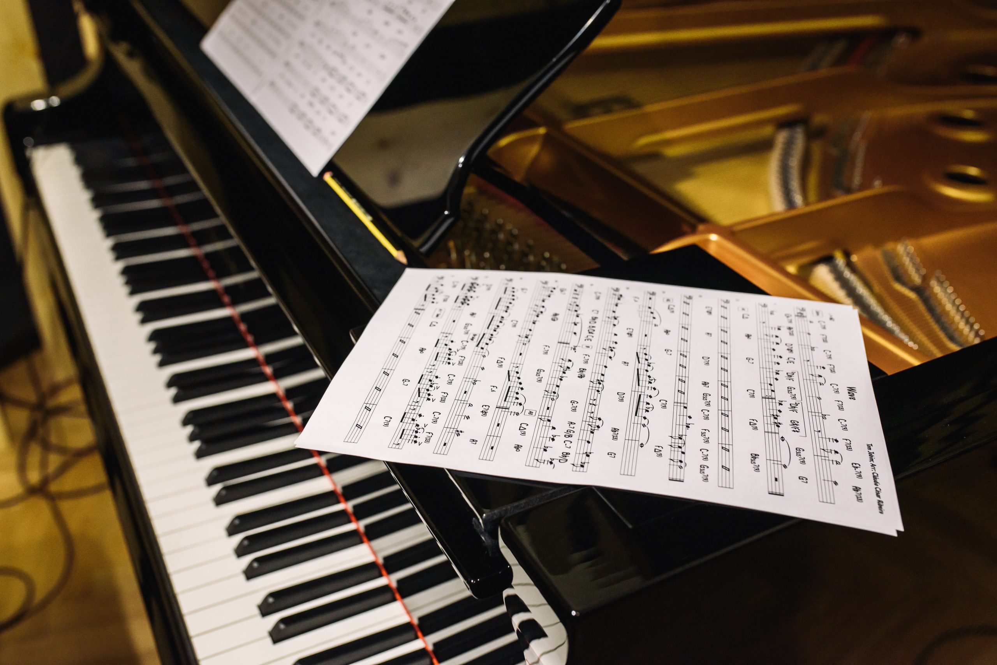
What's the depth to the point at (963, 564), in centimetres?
43.5 centimeters
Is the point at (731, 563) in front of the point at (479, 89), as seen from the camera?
Yes
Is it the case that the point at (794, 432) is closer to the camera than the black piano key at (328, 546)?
Yes
